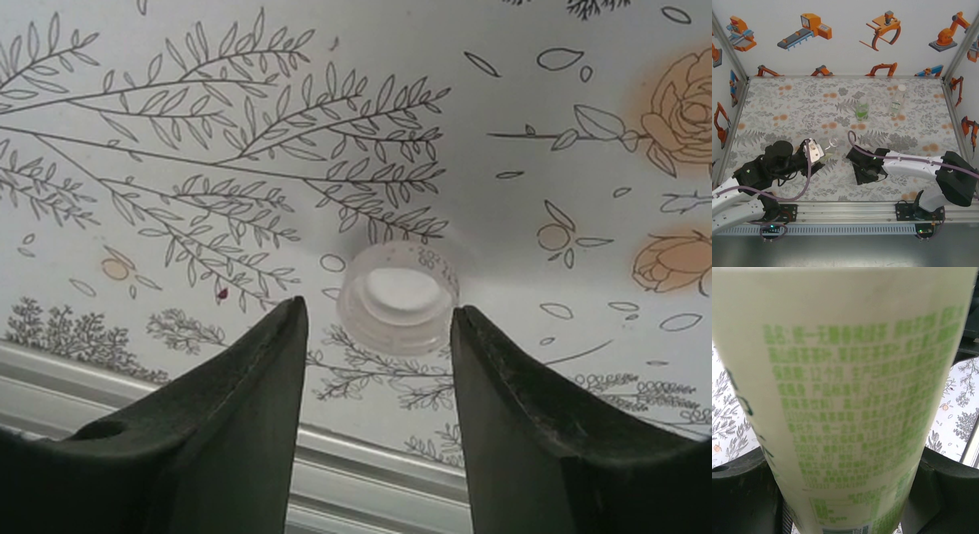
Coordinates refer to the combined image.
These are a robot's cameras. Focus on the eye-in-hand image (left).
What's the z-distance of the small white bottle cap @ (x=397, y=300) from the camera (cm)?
16.7 cm
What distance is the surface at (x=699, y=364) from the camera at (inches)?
6.5 in
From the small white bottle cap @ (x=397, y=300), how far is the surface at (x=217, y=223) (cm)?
5.0 cm
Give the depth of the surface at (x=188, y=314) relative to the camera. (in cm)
18.6 cm
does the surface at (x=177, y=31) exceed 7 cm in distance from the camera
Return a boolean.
True
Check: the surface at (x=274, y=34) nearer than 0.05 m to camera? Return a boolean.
False
